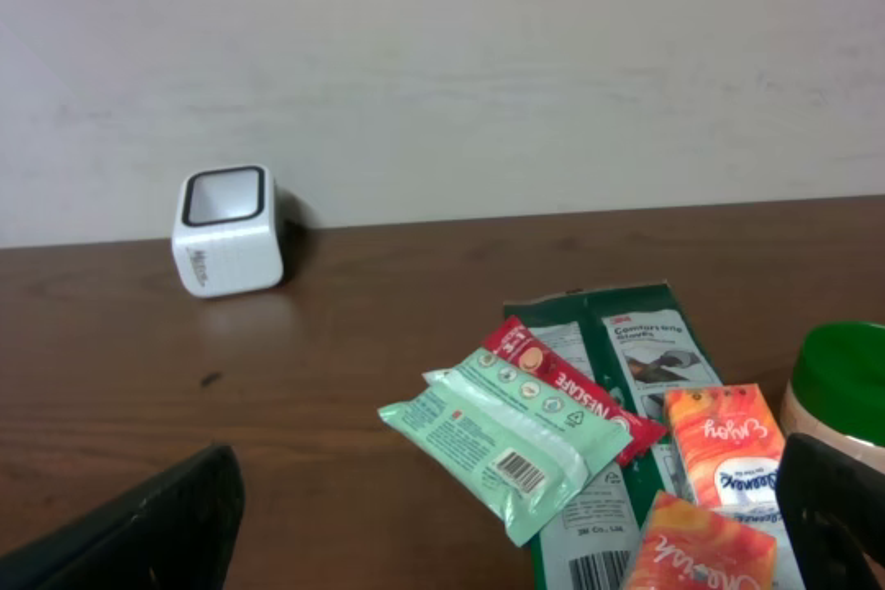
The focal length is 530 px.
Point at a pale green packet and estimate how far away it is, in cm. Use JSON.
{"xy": [513, 436], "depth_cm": 29.3}
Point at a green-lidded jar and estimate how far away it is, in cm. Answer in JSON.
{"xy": [877, 385], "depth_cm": 24.2}
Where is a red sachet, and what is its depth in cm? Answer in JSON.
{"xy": [510, 343], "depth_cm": 38.3}
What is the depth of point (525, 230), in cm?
58.7
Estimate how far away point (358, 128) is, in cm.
56.7
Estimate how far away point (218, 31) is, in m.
0.51
